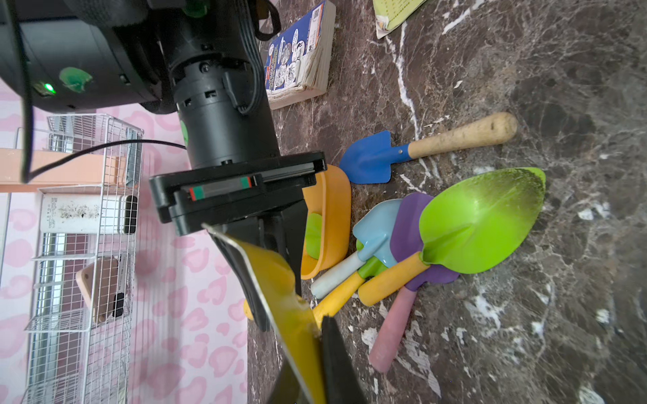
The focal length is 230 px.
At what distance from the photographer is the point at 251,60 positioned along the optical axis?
0.13 m

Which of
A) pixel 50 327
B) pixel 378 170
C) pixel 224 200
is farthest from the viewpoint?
pixel 50 327

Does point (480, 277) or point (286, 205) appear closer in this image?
point (286, 205)

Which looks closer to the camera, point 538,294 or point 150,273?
point 538,294

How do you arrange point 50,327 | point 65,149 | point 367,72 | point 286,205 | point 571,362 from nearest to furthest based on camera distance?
point 286,205 → point 571,362 → point 367,72 → point 50,327 → point 65,149

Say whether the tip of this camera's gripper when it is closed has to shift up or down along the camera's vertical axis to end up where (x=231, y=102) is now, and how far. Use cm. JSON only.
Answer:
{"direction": "up", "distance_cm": 10.0}

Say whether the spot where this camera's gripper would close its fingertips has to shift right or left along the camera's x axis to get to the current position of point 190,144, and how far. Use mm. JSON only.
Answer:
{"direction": "left", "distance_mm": 71}

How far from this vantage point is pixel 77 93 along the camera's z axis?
117mm

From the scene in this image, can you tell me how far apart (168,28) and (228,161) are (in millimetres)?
69

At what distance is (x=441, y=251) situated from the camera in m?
0.21

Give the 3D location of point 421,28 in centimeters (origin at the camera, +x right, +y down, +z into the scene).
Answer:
(12.1, -18.7, 26.1)

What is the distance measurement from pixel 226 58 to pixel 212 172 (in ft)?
0.19

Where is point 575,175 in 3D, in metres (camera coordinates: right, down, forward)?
(0.190, -0.018, 0.166)

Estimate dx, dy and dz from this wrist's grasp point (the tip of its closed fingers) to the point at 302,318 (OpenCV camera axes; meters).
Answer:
(-0.005, -0.013, -0.017)

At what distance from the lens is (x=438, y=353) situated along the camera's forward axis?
0.773 ft

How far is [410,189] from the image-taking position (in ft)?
0.87

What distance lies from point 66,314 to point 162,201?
56.8cm

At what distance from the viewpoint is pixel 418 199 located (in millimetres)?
224

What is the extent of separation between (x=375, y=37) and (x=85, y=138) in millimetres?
596

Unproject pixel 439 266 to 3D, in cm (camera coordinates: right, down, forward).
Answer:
(12.2, 6.1, 22.4)

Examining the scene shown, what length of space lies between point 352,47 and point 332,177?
198 millimetres

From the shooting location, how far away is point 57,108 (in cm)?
12.3

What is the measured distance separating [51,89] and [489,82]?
12.22 inches

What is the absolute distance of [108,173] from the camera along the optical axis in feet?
1.24

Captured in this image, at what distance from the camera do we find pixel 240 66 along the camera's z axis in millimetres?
127

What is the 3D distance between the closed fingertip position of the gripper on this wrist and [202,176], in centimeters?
8.3
